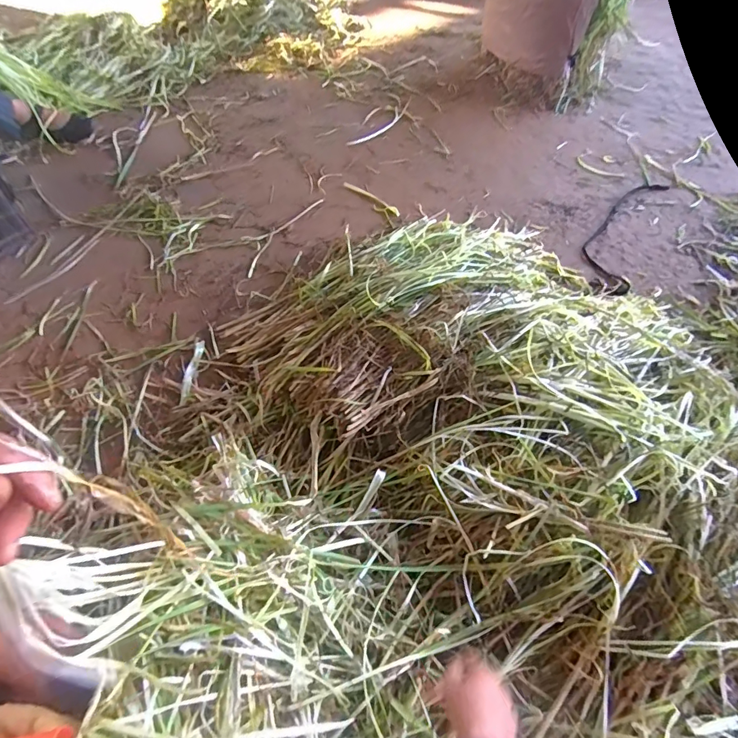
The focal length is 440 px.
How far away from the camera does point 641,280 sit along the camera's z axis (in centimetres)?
103.1

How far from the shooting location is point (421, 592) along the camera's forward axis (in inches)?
24.21

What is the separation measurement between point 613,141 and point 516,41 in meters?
0.507

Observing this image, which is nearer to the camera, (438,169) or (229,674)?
(229,674)

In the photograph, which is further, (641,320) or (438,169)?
(438,169)

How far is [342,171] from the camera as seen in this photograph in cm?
125.5

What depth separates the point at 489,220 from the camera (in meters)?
1.146

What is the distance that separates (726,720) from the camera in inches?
20.89

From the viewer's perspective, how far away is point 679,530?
2.037 feet

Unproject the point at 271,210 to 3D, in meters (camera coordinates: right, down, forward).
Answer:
(-0.256, -0.415, 1.139)

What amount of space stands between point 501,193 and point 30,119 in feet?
4.579

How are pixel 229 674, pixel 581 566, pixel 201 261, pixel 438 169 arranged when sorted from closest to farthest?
pixel 229 674
pixel 581 566
pixel 201 261
pixel 438 169

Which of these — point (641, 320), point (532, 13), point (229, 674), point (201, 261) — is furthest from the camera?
point (532, 13)

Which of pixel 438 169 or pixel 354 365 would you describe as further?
pixel 438 169

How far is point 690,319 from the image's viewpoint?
0.952 metres

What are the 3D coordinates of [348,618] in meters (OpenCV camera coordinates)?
(-0.027, 0.327, 0.570)

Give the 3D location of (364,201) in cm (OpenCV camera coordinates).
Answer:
(-1.2, -45.8, 119.1)

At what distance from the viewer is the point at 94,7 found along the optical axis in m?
2.033

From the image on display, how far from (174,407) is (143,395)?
0.074 m

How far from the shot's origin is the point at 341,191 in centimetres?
120.2

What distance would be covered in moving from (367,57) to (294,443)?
1.697m

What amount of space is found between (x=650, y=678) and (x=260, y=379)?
720mm

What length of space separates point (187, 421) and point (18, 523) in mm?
592
